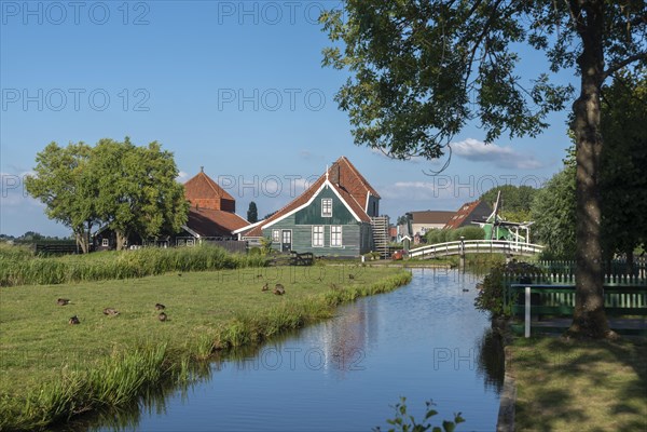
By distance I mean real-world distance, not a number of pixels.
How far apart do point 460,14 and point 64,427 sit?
13324 millimetres

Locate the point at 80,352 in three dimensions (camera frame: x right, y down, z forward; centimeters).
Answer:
(-454, 255, 1312)

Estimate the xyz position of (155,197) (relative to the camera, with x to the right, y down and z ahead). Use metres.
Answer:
(-14.31, -1.61, 60.00)

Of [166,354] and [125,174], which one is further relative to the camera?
[125,174]

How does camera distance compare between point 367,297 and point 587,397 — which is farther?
point 367,297

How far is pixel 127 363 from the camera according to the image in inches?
458

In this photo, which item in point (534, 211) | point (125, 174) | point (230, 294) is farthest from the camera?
point (125, 174)

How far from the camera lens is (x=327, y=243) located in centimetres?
5831

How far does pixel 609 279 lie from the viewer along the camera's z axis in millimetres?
19922

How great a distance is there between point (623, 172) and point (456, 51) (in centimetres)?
504

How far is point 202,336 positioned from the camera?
49.2 ft

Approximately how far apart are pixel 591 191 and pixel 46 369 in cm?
1055

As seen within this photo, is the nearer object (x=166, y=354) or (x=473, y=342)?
(x=166, y=354)

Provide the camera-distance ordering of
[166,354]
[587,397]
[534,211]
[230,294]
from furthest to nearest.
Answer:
1. [534,211]
2. [230,294]
3. [166,354]
4. [587,397]

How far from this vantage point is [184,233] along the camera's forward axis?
6494 centimetres

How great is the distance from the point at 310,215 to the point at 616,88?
4108 cm

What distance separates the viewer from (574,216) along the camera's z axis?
23.8m

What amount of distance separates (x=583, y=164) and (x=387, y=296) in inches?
650

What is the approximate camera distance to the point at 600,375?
1095cm

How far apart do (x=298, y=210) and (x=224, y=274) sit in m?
23.8

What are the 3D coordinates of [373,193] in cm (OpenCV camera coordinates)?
(483, -213, 6769)

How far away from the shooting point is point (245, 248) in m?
53.2

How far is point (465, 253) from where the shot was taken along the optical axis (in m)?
60.2
